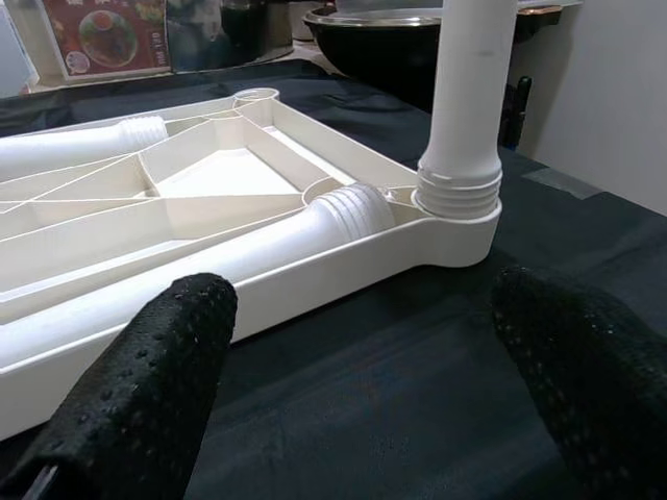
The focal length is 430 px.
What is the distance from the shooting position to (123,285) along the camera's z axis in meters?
0.192

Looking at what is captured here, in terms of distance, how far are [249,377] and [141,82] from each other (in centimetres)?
62.6

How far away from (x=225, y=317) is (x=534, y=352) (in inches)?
2.51

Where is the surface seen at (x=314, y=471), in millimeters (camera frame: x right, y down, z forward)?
(-10, 83, 161)

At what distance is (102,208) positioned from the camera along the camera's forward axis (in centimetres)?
28.1

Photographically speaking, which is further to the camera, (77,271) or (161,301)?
(77,271)

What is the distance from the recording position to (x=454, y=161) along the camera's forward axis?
0.768ft

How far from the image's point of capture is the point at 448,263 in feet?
0.843

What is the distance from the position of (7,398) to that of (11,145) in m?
0.249

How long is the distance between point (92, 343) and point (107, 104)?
0.481 metres

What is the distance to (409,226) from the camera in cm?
23.1

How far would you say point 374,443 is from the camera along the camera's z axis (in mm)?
170

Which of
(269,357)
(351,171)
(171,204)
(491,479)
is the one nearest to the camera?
(491,479)

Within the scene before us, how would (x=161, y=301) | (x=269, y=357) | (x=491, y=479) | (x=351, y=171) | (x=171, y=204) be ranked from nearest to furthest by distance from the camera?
(x=161, y=301) < (x=491, y=479) < (x=269, y=357) < (x=171, y=204) < (x=351, y=171)

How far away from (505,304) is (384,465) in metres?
0.099

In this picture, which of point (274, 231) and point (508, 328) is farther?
point (274, 231)

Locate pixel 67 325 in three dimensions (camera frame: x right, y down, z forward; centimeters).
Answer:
(-11.4, 3.1, 17.7)

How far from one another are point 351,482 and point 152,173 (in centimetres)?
29.8

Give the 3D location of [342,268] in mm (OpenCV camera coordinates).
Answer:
(1, 9, 222)

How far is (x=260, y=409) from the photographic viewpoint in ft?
0.603

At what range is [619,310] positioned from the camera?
2.82 inches

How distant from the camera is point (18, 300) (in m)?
0.191

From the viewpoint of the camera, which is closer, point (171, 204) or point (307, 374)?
point (307, 374)
